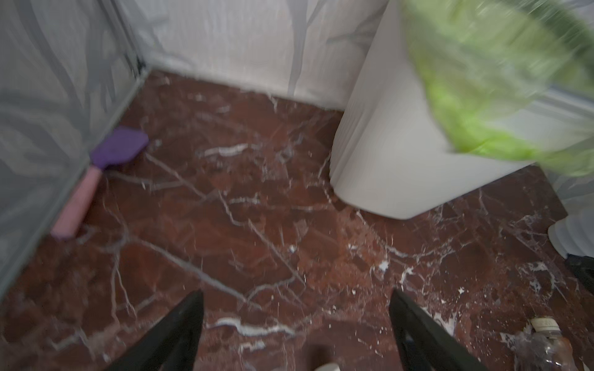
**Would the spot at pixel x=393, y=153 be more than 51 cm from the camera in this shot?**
No

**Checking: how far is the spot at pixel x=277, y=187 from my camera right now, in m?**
0.42 m

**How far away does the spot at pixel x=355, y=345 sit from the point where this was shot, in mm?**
319 mm

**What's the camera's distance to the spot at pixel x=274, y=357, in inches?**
12 in

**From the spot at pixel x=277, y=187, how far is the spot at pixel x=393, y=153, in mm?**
225 mm

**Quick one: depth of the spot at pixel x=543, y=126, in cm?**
18 cm

